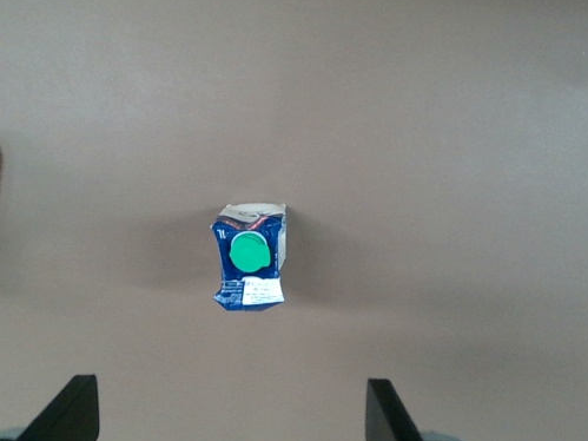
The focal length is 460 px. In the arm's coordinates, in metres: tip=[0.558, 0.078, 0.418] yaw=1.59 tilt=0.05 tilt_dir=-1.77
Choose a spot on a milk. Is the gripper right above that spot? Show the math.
Milk: pixel (250, 258)
Where the gripper would land: (264, 267)
Offset right in the image ~ -0.011 m
Offset up in the image ~ 0.007 m
Image right, in the arm's axes = (cos(yaw), sin(yaw)) = (cos(1.59), sin(1.59)) = (-0.019, 1.000)
Image up, in the arm's axes = (-sin(yaw), cos(yaw)) = (-1.000, -0.019)
Move = offset right * image right + offset up * image up = -0.011 * (-0.019, 1.000) + 0.007 * (-1.000, -0.019) = (-0.007, -0.011) m
New position = tip + move = (0.558, 0.078) + (-0.007, -0.011) = (0.551, 0.067) m
Distance to move = sqrt((-0.007)**2 + (-0.011)**2) = 0.013 m
Lined up (within 0.02 m)? 0.013 < 0.02, so yes
